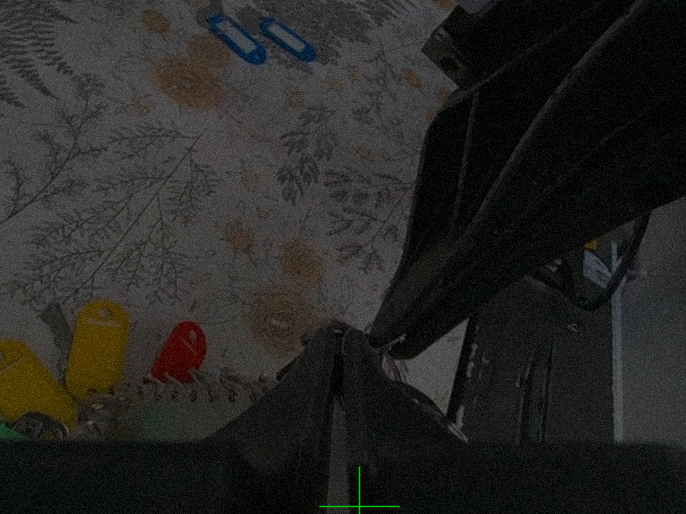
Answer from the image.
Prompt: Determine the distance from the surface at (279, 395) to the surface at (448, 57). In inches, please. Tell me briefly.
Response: Roughly 4.9 inches in a straight line.

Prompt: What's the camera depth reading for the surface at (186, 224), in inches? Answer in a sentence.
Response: The surface at (186, 224) sits about 11.6 inches away.

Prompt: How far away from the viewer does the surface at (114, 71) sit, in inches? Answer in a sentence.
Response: The camera is 12.9 inches from the surface at (114, 71).

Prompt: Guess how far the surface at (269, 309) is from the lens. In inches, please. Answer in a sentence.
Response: Its depth is about 11.5 inches.

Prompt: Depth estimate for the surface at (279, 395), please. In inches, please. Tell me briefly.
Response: 3.8 inches from the camera.

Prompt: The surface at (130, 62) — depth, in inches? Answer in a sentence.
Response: Its depth is about 13.3 inches.

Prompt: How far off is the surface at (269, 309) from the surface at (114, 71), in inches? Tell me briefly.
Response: About 6.8 inches.

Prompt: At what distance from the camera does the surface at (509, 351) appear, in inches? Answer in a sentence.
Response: It's roughly 14.1 inches from the lens.

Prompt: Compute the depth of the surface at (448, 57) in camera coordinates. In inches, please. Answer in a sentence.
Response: The camera is 6.9 inches from the surface at (448, 57).

